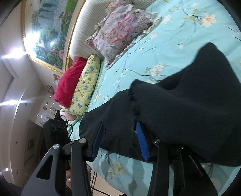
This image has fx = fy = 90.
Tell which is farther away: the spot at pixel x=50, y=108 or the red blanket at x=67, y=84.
The spot at pixel x=50, y=108
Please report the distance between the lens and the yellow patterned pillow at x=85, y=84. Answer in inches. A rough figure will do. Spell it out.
Twenty-six inches
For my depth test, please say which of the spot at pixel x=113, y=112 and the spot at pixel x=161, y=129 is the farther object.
The spot at pixel x=113, y=112
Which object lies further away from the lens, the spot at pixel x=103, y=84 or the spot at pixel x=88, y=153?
The spot at pixel x=103, y=84
